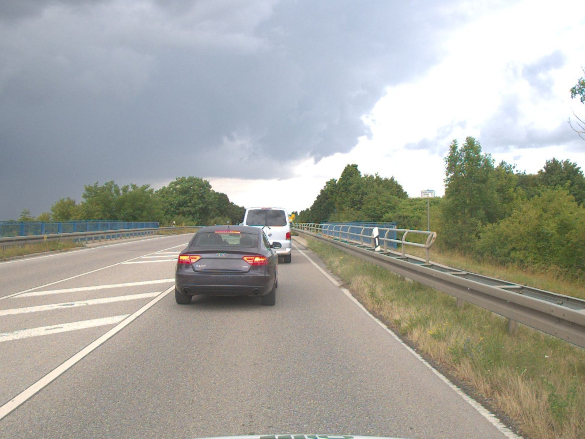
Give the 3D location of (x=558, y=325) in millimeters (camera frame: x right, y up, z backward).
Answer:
(2445, -927, -5507)

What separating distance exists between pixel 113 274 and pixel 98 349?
389 inches

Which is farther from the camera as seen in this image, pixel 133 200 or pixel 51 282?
pixel 133 200

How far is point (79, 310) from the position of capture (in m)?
9.82

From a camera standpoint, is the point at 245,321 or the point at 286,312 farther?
the point at 286,312

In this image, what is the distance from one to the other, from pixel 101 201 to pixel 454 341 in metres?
53.5

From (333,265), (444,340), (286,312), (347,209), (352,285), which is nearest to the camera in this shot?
(444,340)

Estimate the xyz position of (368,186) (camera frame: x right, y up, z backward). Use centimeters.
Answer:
(828, 347, -6444)

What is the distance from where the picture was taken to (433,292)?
10.7m

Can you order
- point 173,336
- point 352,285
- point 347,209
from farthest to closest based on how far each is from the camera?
point 347,209 > point 352,285 > point 173,336

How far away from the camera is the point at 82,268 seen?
18046 mm

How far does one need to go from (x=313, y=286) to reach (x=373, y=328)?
5.52m

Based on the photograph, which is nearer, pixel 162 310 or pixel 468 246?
pixel 162 310

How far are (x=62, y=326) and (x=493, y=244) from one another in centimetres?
1584

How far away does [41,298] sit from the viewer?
11182 millimetres

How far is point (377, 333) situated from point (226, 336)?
2.07 meters

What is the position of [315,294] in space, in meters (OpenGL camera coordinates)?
(0.49, -1.51, -12.50)

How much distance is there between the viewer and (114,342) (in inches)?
290

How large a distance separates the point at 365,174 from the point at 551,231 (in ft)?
154

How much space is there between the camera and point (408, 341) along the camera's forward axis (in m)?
7.56

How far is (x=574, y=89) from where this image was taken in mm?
12824

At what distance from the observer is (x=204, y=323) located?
8804 mm

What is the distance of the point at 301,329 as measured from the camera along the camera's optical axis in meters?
8.49
